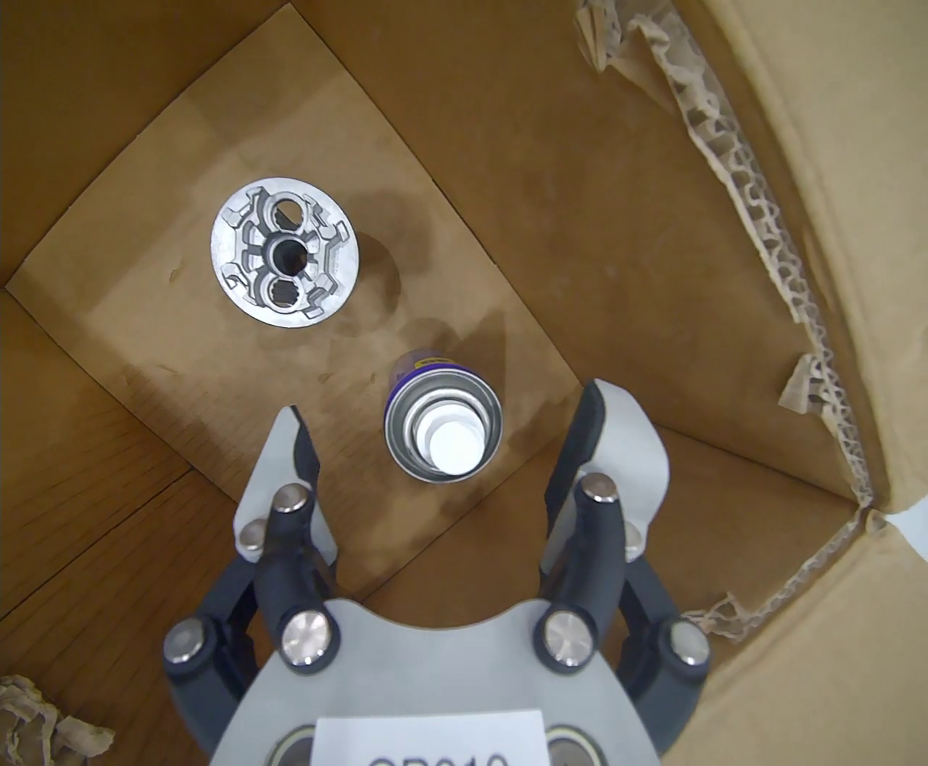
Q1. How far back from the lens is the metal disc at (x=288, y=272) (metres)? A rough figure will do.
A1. 0.15 m

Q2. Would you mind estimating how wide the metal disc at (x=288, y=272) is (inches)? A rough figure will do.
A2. 2 in

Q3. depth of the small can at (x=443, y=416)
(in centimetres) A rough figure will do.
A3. 12 cm

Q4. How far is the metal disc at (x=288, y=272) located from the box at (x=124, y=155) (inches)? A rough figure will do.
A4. 5 in

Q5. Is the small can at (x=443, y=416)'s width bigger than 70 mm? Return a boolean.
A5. False

